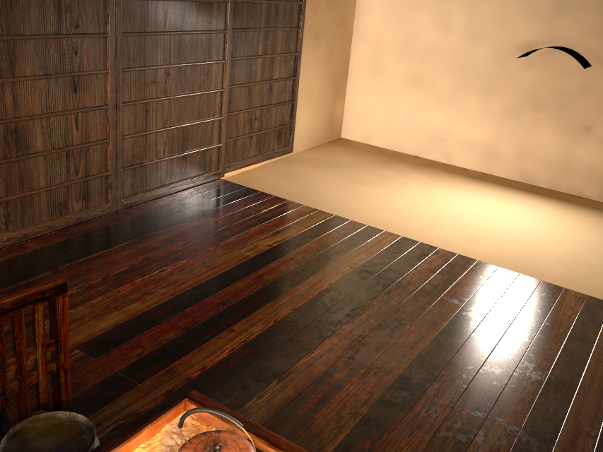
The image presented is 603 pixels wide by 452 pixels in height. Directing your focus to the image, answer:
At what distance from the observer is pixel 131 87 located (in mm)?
3534

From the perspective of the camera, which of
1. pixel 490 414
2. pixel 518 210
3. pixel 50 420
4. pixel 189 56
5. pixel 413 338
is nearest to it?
pixel 50 420

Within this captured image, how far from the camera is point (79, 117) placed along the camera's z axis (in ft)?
10.8

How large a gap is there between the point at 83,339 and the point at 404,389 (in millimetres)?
1245

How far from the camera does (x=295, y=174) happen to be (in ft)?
15.8

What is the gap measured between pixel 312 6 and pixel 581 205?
8.49 feet

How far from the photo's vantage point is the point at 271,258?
3.30 metres

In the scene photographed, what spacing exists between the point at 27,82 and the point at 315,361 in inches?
74.9

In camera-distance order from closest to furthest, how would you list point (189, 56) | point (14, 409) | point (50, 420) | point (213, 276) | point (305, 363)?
point (50, 420) < point (14, 409) < point (305, 363) < point (213, 276) < point (189, 56)

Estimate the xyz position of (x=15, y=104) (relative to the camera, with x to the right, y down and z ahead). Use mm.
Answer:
(-1354, -576, 2985)

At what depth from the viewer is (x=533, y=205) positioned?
4.58m

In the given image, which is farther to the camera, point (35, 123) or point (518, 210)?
point (518, 210)

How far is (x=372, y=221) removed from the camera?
4.05 meters

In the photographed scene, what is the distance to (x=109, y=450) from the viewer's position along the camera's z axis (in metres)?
1.55

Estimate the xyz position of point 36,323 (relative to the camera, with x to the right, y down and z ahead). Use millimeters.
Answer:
(-763, 280, 1847)

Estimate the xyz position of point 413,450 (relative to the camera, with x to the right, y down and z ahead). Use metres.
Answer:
(0.36, 0.73, 2.06)

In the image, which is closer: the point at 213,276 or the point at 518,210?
the point at 213,276

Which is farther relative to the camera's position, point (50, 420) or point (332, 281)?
point (332, 281)

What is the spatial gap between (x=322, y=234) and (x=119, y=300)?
4.26ft

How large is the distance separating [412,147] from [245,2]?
6.87 feet

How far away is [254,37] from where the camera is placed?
4387 mm

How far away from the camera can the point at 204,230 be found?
355cm

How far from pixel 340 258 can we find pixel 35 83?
1758 mm
